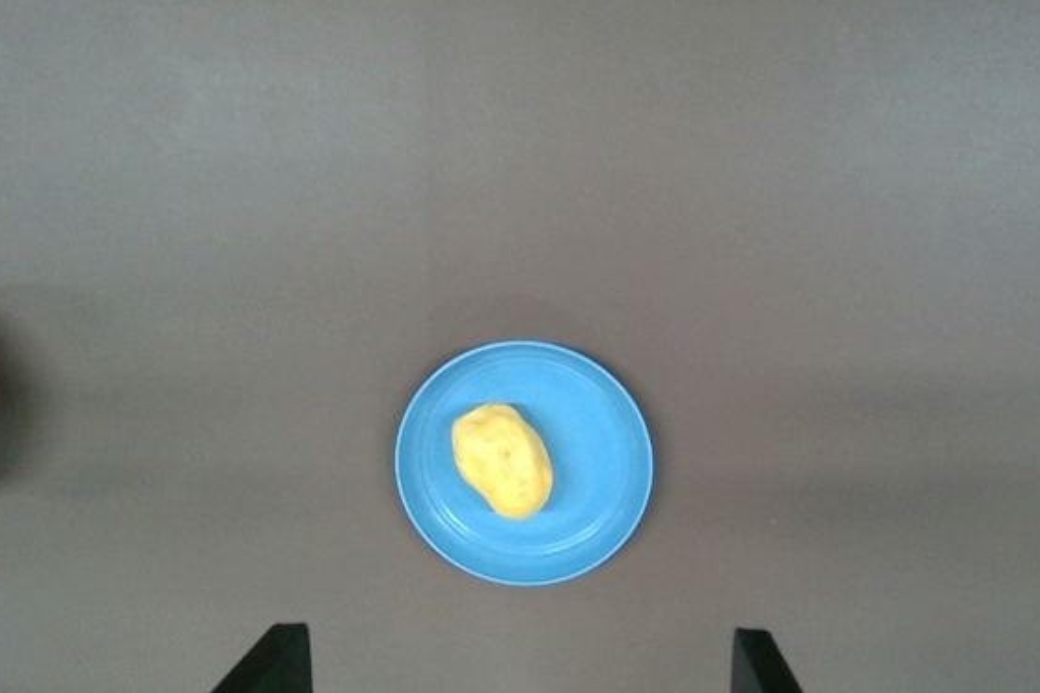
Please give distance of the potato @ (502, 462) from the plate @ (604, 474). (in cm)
9.2 centimetres

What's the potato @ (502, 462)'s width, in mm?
61 millimetres

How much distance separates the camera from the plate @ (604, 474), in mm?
568 millimetres

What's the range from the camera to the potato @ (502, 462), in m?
0.517 metres

